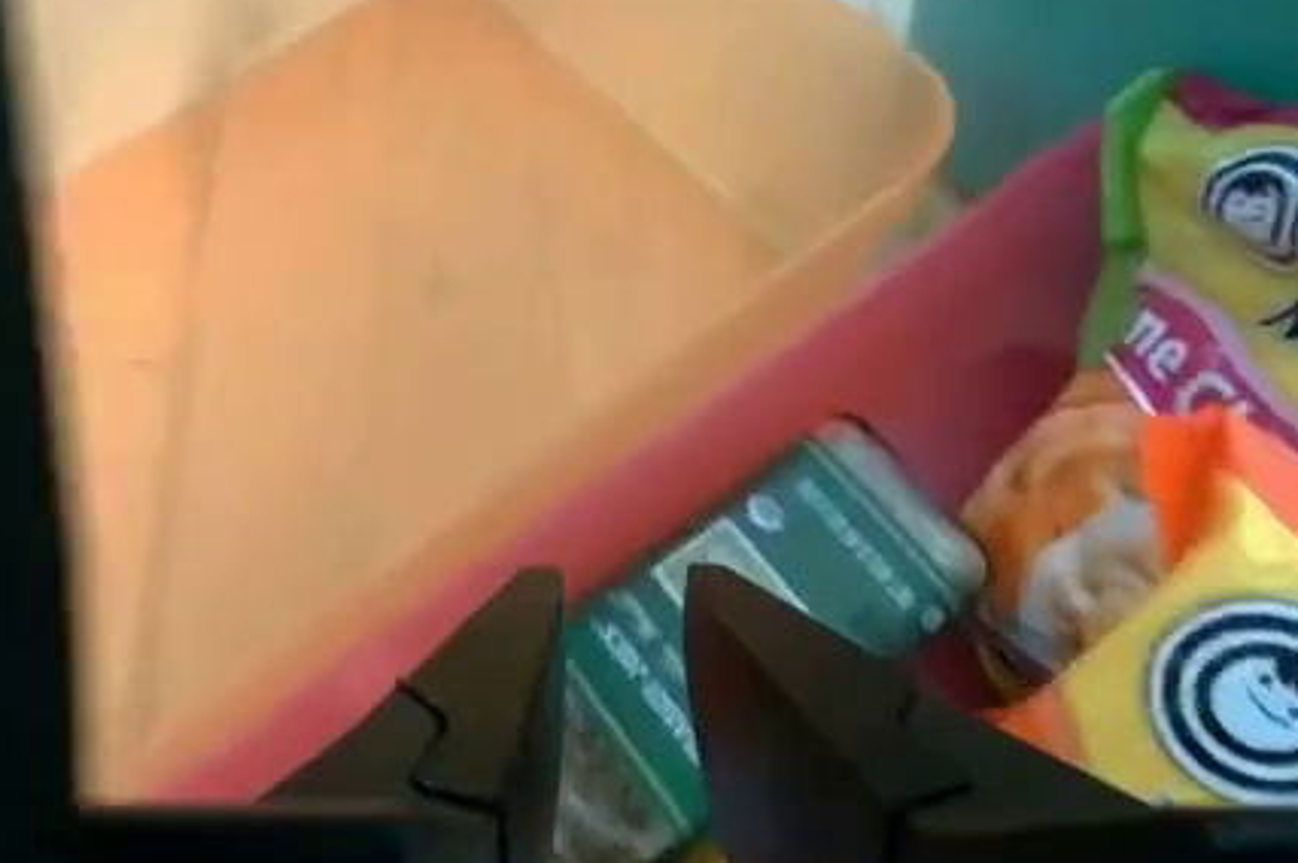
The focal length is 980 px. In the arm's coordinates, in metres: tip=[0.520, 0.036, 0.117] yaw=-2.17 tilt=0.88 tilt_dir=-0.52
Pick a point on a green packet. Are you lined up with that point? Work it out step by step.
Green packet: pixel (791, 566)
Where the gripper would land if it went straight down: (617, 712)
Gap right in the picture ≈ 0.030 m
Gap up in the picture ≈ 0.023 m
Picture right, in the arm's axes = (cos(yaw), sin(yaw)) = (cos(-2.17), sin(-2.17)) = (-0.564, -0.826)
Picture up, in the arm's axes = (-sin(yaw), cos(yaw)) = (0.826, -0.564)
Move = gap right · picture right + gap up · picture up = 0.030 · (-0.564, -0.826) + 0.023 · (0.826, -0.564) = (0.002, -0.038) m
Goal = tip + move = (0.520, 0.036) + (0.002, -0.038) = (0.522, -0.002) m
Distance to move = √(0.002² + (-0.038)²) = 0.038 m
Lined up (within 0.02 m)? 0.038 ≥ 0.02, so no
